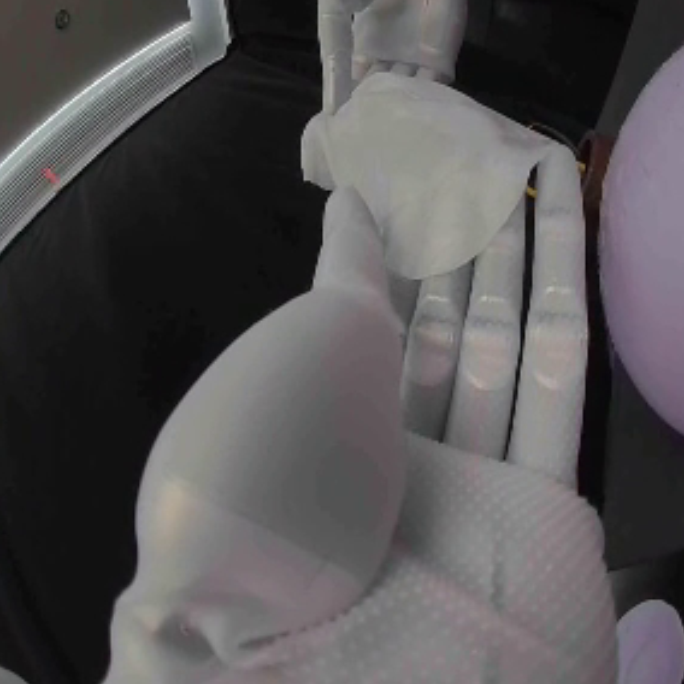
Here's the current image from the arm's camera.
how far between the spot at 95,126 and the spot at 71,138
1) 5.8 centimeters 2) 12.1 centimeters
2
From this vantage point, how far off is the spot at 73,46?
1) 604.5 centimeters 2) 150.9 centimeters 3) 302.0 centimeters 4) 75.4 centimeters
4
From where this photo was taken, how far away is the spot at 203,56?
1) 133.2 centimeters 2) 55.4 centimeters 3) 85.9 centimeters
1
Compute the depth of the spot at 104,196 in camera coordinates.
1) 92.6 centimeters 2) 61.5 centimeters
1
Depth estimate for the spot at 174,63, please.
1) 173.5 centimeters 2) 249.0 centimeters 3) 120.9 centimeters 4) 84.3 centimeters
3
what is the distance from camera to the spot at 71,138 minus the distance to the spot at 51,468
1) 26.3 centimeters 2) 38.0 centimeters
2
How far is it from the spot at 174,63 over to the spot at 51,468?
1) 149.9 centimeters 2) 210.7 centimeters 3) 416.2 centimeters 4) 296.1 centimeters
1
